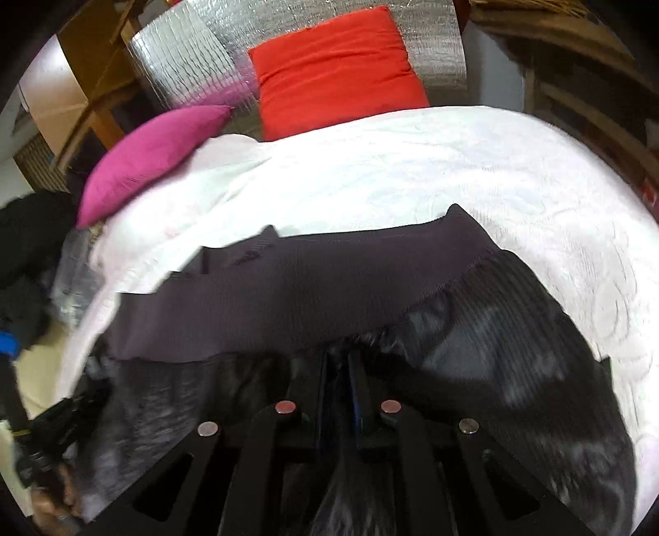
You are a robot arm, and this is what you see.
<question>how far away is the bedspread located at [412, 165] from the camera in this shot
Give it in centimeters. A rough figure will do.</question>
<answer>Around 24 cm.</answer>
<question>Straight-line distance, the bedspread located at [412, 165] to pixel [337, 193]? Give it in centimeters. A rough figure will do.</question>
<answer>Around 9 cm.</answer>
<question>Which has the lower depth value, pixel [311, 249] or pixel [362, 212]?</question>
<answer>Pixel [311, 249].</answer>
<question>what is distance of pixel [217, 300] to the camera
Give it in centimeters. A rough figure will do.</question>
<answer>Around 16 cm.</answer>
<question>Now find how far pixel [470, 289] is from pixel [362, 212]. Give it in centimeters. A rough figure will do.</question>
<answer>Around 14 cm.</answer>
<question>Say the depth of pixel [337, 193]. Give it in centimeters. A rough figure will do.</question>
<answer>Around 25 cm.</answer>
